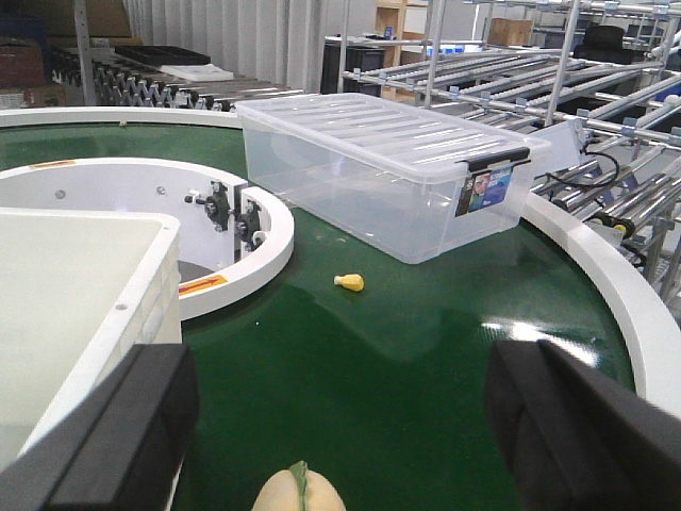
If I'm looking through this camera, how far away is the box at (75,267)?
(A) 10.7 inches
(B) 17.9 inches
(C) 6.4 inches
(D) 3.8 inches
(B)
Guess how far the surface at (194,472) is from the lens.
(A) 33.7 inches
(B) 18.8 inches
(B)
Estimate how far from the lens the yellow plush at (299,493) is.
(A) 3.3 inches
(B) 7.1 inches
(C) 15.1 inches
(C)
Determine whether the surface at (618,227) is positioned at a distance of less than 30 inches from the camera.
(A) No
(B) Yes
(A)
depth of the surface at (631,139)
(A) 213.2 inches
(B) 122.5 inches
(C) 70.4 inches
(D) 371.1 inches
(C)
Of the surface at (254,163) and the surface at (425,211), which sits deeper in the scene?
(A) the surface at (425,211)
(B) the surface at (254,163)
(B)
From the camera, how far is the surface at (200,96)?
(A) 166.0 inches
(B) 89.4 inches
(B)
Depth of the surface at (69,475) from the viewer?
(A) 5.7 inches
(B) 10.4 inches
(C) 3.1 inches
(C)
